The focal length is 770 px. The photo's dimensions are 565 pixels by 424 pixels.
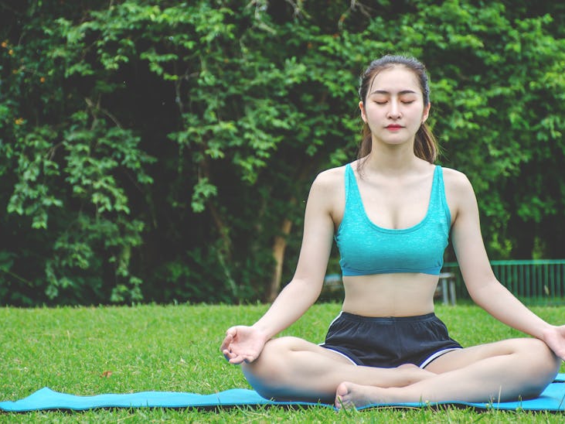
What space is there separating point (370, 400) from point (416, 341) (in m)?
0.44

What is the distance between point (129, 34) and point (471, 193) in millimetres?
7146

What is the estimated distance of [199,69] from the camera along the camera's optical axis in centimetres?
994

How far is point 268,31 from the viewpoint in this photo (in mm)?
10246

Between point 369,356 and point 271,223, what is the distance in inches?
348

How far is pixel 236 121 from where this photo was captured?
1010 centimetres

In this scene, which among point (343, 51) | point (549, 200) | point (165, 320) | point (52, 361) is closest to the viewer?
point (52, 361)

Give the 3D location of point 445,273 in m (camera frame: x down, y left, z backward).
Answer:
(1.14, -3.03, -14.22)

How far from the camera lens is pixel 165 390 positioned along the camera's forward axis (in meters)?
3.84

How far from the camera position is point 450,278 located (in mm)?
14398

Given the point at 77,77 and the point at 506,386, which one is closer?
the point at 506,386

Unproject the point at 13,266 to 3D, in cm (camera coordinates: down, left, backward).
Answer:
(75, 371, -1067)

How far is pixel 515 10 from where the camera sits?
11424mm

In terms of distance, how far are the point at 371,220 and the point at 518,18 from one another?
8.80 metres

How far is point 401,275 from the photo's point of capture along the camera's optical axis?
3.30 metres

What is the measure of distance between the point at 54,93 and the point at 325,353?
781 cm

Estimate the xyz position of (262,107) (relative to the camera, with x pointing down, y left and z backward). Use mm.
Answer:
(-1321, 253, -9700)

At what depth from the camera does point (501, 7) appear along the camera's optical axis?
10392 mm

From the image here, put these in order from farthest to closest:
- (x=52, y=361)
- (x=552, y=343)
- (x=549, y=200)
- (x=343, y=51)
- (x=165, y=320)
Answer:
(x=549, y=200), (x=343, y=51), (x=165, y=320), (x=52, y=361), (x=552, y=343)

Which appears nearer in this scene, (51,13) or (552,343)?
(552,343)

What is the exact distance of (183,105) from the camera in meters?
10.5

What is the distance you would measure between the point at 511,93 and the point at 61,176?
20.2 feet
